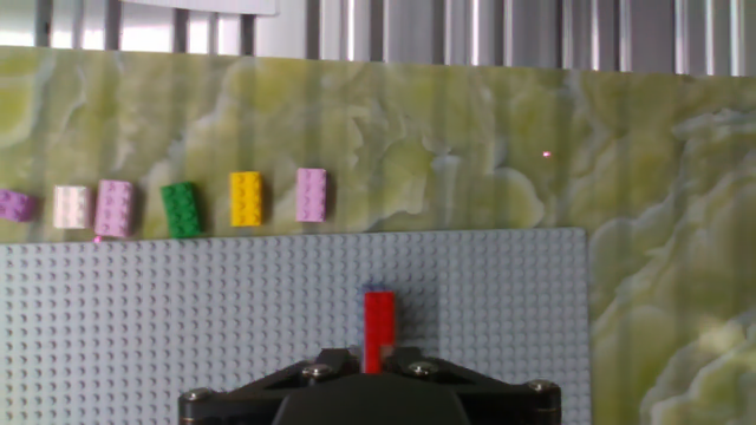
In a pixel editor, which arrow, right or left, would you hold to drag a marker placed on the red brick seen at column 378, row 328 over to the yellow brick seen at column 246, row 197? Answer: left
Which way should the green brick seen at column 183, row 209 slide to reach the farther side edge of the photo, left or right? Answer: right
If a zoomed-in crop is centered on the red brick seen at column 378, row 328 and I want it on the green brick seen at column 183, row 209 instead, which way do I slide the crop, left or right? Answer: left
